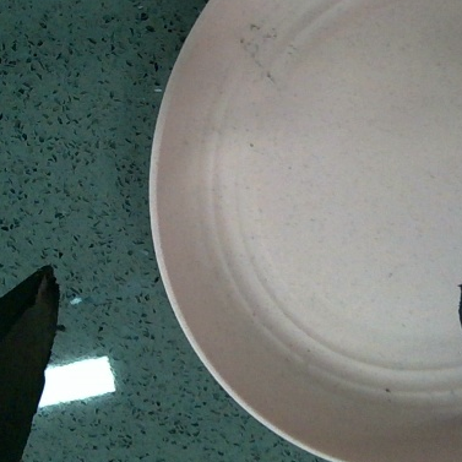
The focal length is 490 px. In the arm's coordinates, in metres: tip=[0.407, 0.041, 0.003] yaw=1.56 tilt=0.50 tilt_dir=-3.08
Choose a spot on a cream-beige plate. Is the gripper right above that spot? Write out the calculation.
Cream-beige plate: at (381, 126)
Spot straight below the gripper: (241, 231)
Error right in the image ≈ 0.053 m
Error up in the image ≈ 0.043 m
Image right, in the arm's axes = (cos(yaw), sin(yaw)) = (cos(1.56), sin(1.56)) = (0.011, 1.000)
Image up, in the arm's axes = (-sin(yaw), cos(yaw)) = (-1.000, 0.011)
Move = error right * image right + error up * image up = 0.053 * (0.011, 1.000) + 0.043 * (-1.000, 0.011) = (-0.042, 0.053) m
New position = tip + move = (0.407, 0.041) + (-0.042, 0.053) = (0.365, 0.094) m
Length of the move = sqrt((-0.042)^2 + 0.053^2) = 0.068 m
Lined up (within 0.02 m)? 0.068 >= 0.02, so no
